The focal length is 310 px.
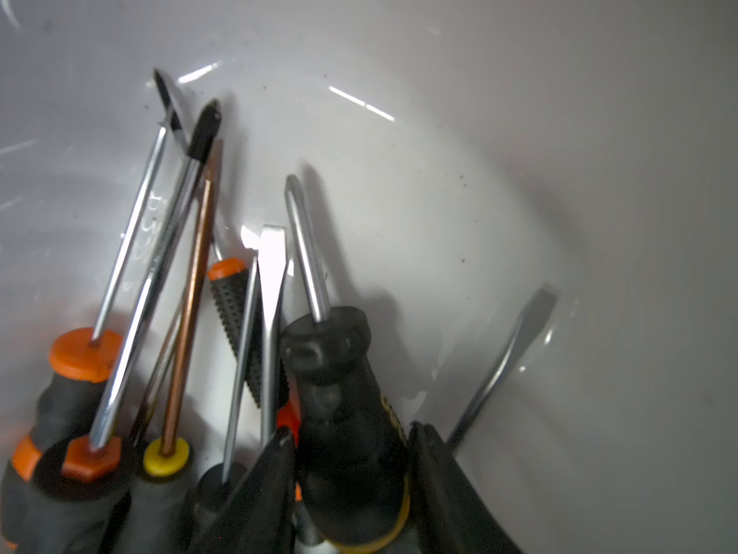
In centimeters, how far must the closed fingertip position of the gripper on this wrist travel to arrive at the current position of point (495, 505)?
8.8

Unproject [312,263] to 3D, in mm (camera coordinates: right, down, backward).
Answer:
(-16, -4, -87)

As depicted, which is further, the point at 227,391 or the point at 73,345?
the point at 227,391

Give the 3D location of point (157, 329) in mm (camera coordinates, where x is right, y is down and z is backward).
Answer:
(-71, 16, -101)

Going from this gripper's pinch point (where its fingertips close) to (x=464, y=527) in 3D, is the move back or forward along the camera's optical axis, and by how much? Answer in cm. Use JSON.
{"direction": "back", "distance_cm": 3.1}

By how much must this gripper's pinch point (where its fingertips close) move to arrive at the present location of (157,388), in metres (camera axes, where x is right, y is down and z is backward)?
(-0.069, -0.013, -0.008)

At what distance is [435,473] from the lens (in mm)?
80

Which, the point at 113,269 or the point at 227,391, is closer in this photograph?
the point at 113,269

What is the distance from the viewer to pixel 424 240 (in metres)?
0.098

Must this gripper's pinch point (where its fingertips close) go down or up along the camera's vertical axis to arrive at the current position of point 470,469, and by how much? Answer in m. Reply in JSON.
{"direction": "down", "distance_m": 0.027}

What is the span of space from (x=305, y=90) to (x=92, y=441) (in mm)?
114

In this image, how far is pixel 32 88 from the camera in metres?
0.080

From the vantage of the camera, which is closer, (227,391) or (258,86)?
(258,86)

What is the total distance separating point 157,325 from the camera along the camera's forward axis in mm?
100

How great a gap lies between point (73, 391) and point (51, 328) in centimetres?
2.2

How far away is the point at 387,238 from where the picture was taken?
0.320 feet

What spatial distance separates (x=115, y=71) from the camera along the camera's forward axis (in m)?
0.084

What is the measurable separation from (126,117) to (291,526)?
0.124 metres

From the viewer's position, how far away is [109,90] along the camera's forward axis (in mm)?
84

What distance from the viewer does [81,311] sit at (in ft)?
0.303

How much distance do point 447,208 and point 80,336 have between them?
4.53 inches

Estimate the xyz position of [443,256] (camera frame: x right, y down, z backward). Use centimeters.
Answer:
(2.3, -0.6, -10.0)

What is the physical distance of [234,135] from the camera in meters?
0.090

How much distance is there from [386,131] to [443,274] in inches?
1.75

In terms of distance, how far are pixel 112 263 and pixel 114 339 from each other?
0.071 ft
